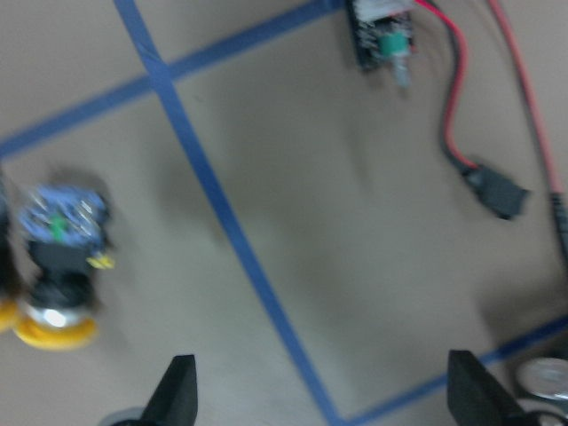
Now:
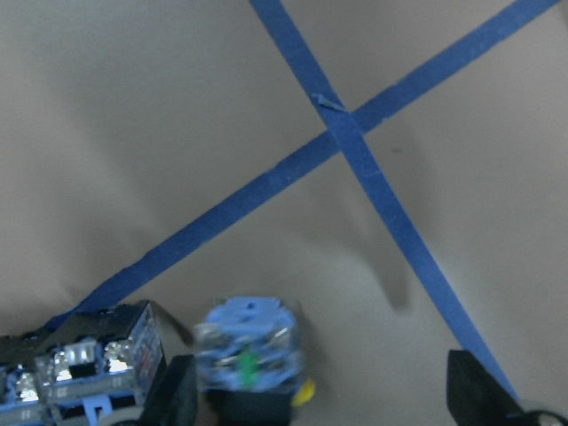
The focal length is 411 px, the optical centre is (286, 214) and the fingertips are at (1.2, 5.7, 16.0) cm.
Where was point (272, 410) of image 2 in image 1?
[73, 261]
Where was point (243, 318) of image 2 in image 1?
[62, 191]
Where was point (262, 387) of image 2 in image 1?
[69, 243]
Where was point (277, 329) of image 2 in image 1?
[85, 203]
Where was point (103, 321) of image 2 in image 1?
out of view
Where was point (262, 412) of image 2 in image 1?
[67, 262]
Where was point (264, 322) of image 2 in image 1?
[77, 197]
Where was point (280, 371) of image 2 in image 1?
[83, 233]
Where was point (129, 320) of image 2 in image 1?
out of view
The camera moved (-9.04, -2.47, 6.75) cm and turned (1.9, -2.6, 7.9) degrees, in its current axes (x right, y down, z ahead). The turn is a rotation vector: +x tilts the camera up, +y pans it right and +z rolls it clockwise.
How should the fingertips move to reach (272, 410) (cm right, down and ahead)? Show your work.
In image 1: (73, 261)
Lens distortion: small
Without the rotation = (73, 261) rotated by (-1.9, 2.6, -7.9) degrees = (104, 301)
Parallax in x = 104 - 272 = -168 px
Pixels from centre = 104 - 286 = -182 px
Depth = (focal length * move right - pixels from centre * move ahead) / parallax = (411 * (-9.04) - (-182) * 6.75) / (-168) = (-3715.44 - (-1228.5)) / (-168) = -2486.94 / (-168) = 14.8 cm
Right of the camera = (x - centre x) * depth / focal length = (272 - 286) * 14.8 / 411 = -0.5 cm
Down from the camera = (y - centre y) * depth / focal length = (410 - 214) * 14.8 / 411 = 7.1 cm
From the fingertips = (right, down, depth) - fingertips = (-0.5, 7.1, 14.8) - (1.2, 5.7, 16.0) = (-1.7, 1.4, -1.2) cm
If I closed now, would that point be between the fingertips? maybe
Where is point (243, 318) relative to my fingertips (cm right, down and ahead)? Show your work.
In image 1: (62, 191)
Lens distortion: small
Without the rotation = (62, 191) rotated by (-1.9, 2.6, -7.9) degrees = (86, 234)
Parallax in x = 86 - 243 = -157 px
Pixels from centre = 86 - 286 = -200 px
Depth = (focal length * move right - pixels from centre * move ahead) / parallax = (411 * (-9.04) - (-200) * 6.75) / (-157) = (-3715.44 - (-1350)) / (-157) = -2365.44 / (-157) = 15.1 cm
Right of the camera = (x - centre x) * depth / focal length = (243 - 286) * 15.1 / 411 = -1.6 cm
Down from the camera = (y - centre y) * depth / focal length = (318 - 214) * 15.1 / 411 = 3.8 cm
From the fingertips = (right, down, depth) - fingertips = (-1.6, 3.8, 15.1) - (1.2, 5.7, 16.0) = (-2.8, -1.9, -0.9) cm
If I closed now, would that point be between the fingertips? no
